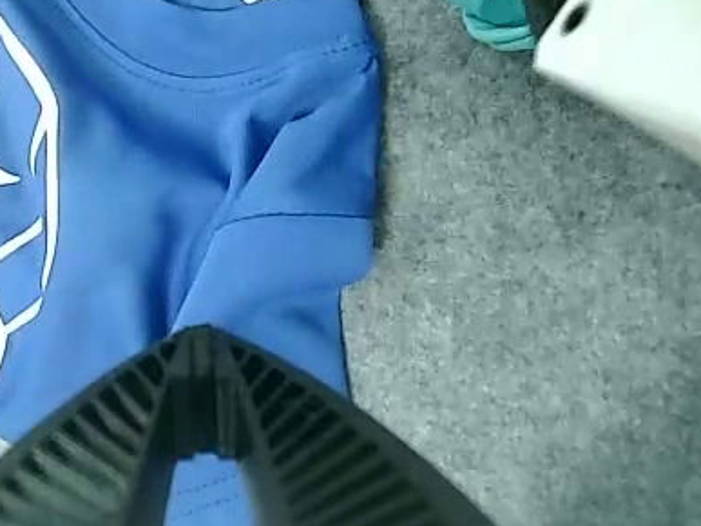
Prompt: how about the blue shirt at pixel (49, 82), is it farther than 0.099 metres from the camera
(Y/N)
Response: Y

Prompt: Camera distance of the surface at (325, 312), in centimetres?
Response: approx. 24.3 centimetres

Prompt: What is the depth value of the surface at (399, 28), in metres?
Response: approx. 0.235 metres

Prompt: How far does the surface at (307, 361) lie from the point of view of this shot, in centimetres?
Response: approx. 24.3 centimetres

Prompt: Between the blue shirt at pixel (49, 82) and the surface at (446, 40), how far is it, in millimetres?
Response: approx. 114 millimetres

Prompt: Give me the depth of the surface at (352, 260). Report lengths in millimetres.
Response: approx. 225 millimetres

